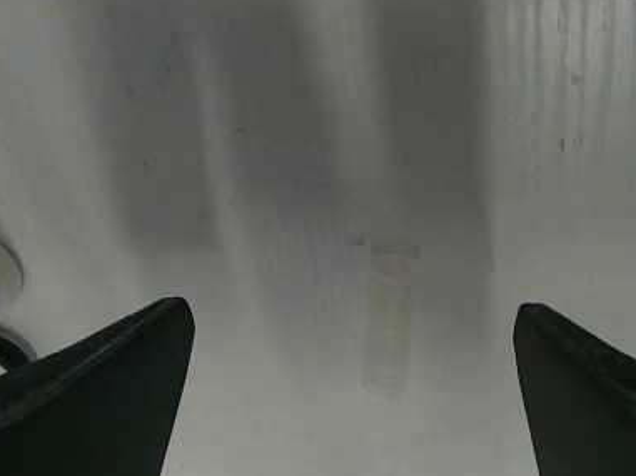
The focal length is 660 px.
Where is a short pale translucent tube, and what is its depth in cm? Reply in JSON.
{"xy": [389, 318], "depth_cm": 17.6}
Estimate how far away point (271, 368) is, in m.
0.185
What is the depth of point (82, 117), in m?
0.144
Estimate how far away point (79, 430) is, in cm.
9.5
